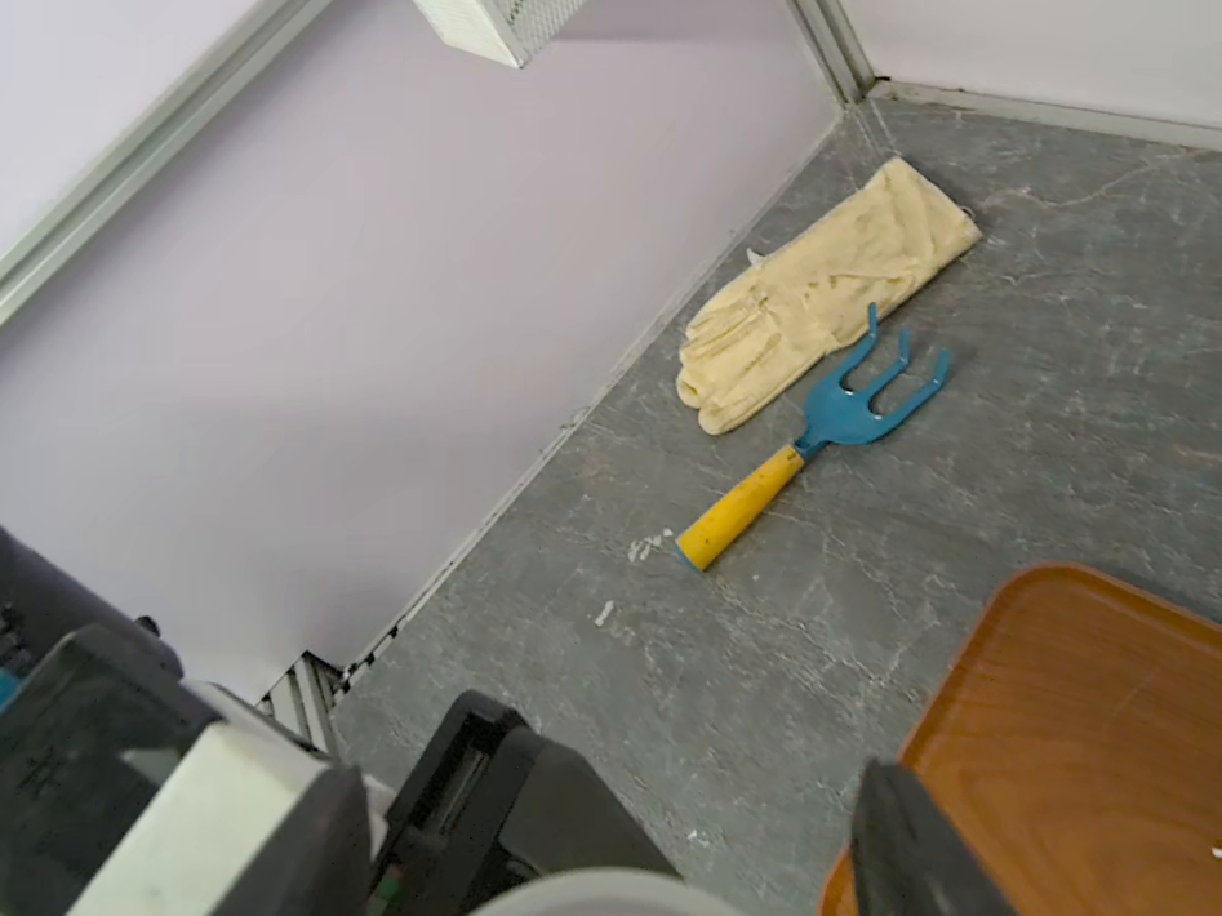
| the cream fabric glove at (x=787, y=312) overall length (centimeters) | 24.2 |
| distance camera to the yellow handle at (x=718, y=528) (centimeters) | 58.0 |
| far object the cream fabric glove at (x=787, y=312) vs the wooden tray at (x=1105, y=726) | cream fabric glove |
